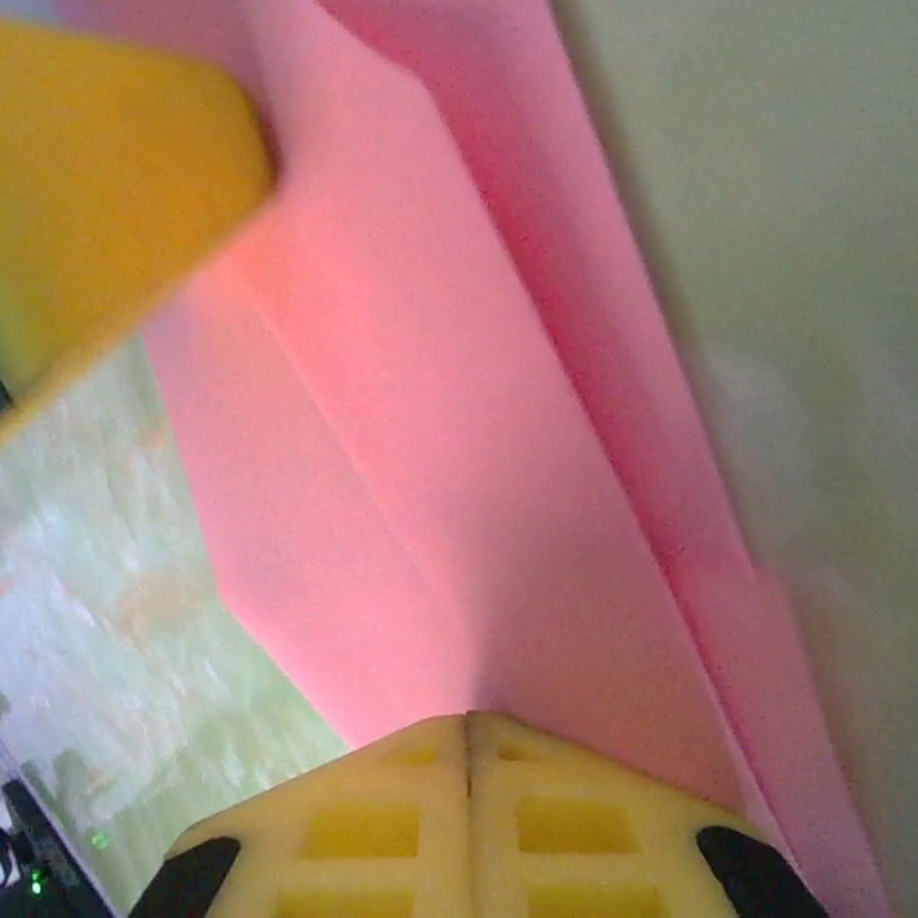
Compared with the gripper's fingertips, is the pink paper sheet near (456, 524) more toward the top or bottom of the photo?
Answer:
Top.
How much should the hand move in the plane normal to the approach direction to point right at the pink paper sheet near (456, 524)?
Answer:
Left 0.2 centimetres, then up 2.9 centimetres.
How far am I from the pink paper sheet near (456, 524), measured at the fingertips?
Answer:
About 3.0 centimetres.
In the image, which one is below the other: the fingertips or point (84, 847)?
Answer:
Point (84, 847).
